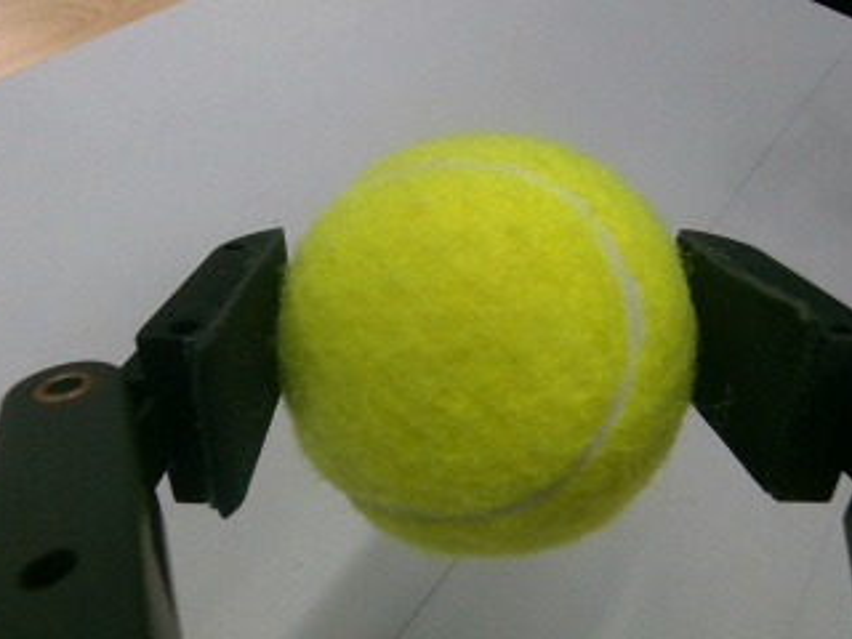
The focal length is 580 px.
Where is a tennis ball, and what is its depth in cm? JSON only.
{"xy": [485, 331], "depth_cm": 7.9}
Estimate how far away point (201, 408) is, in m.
0.076
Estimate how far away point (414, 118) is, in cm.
28.8
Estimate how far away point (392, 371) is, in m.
0.082
